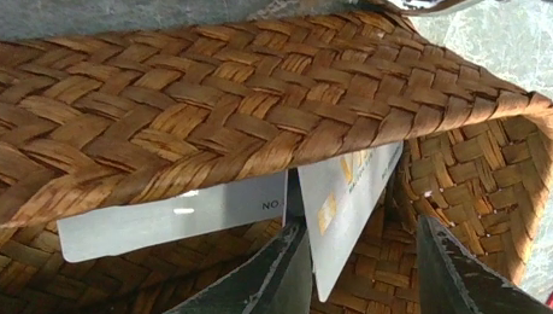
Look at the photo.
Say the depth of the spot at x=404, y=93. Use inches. 4.9 inches
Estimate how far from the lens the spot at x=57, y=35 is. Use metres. 0.149 metres
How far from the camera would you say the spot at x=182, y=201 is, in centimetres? 15.6 centimetres
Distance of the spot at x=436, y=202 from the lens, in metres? 0.192 metres
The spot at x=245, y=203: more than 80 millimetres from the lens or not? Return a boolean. true
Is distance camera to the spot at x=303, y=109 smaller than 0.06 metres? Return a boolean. false
